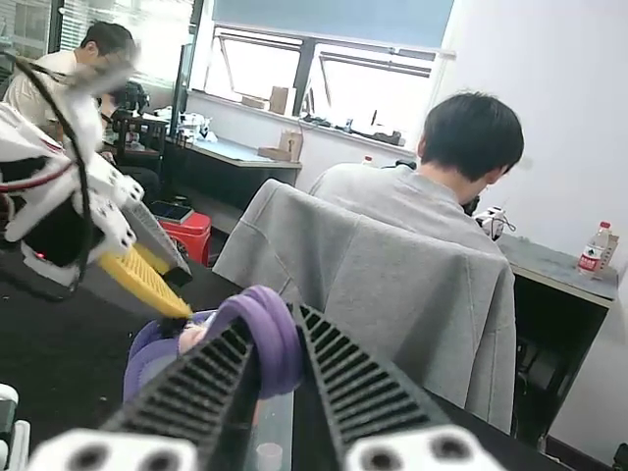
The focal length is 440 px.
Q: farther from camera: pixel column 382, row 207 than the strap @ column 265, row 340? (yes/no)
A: Yes
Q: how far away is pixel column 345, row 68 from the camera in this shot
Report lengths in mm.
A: I'd estimate 2420 millimetres.
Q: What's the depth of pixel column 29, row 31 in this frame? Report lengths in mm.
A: Estimated at 2629 millimetres.
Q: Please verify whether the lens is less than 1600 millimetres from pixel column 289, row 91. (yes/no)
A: No
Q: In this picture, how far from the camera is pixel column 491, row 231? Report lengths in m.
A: Approximately 1.768 metres.
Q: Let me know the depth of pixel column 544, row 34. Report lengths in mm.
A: Pixel column 544, row 34 sits about 1831 millimetres away.
